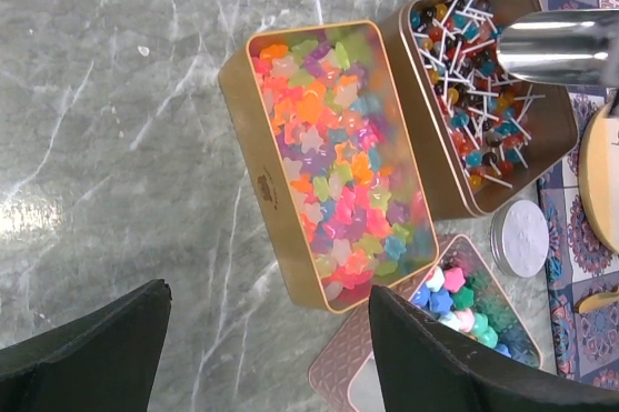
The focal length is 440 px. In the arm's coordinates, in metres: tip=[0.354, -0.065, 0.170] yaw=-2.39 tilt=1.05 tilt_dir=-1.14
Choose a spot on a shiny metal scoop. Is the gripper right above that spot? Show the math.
Shiny metal scoop: pixel (582, 47)
Where the gripper would land: (162, 285)
Offset right in the image ~ 0.211 m
Offset up in the image ~ 0.149 m
Image right, in the arm's axes = (cos(yaw), sin(yaw)) = (cos(-2.39), sin(-2.39)) = (-0.731, -0.683)
Image up, in the arm's axes = (-sin(yaw), cos(yaw)) = (0.683, -0.731)
Move = offset right * image right + offset up * image up = 0.211 * (-0.731, -0.683) + 0.149 * (0.683, -0.731) = (-0.052, -0.253) m
Target = tip + move = (0.354, -0.065) + (-0.052, -0.253) = (0.302, -0.318) m
Length of the move = sqrt((-0.052)**2 + (-0.253)**2) = 0.258 m
Lined up (within 0.02 m)? 0.258 >= 0.02, so no
